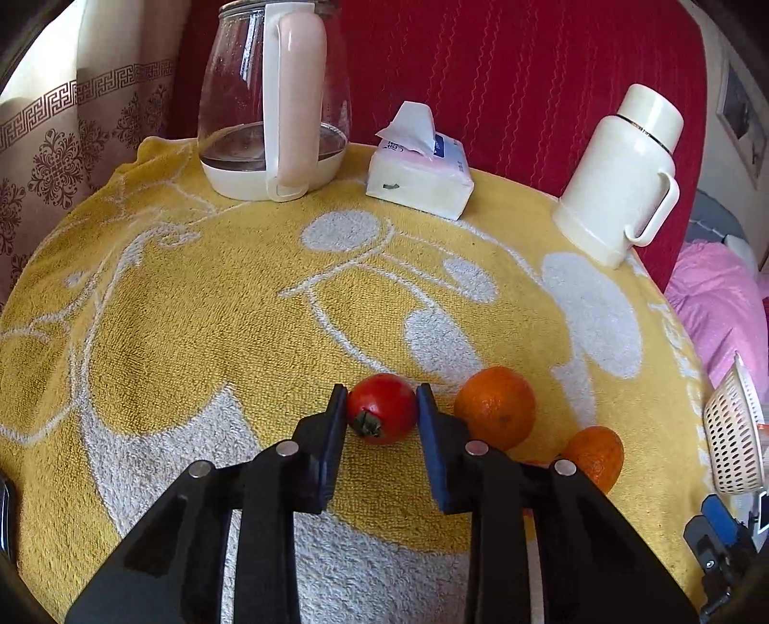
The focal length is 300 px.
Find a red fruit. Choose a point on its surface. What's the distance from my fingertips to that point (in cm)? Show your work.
Where the fingertips would meet: pixel (380, 393), depth ≈ 13.1 cm
Red fruit: pixel (383, 403), depth ≈ 10.5 cm
Forward = object depth − fingertip depth = 10.5 − 13.1 = -2.6 cm
Right of the fingertips ≈ 0.1 cm
Down from the fingertips ≈ -0.3 cm
Straight-line distance = √(forward² + right² + down²) = √((-2.6)² + 0.1² + (-0.3)²) = 2.6 cm
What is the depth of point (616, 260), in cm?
28.7
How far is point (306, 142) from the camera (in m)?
0.162
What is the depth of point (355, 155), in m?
0.310
